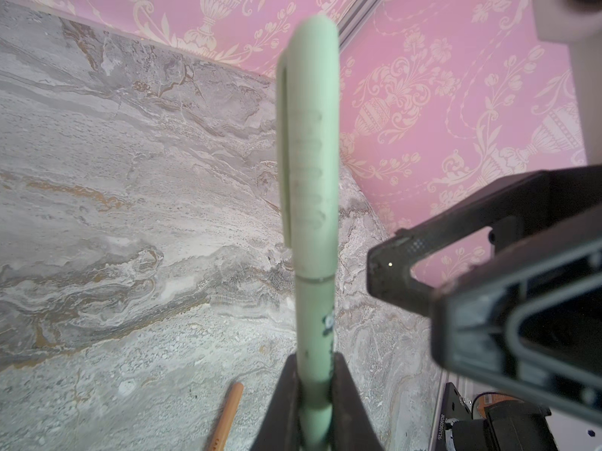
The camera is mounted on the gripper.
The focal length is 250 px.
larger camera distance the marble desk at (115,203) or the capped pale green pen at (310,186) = marble desk
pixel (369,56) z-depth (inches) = 25
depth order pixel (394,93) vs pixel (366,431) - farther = pixel (394,93)
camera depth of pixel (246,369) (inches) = 10
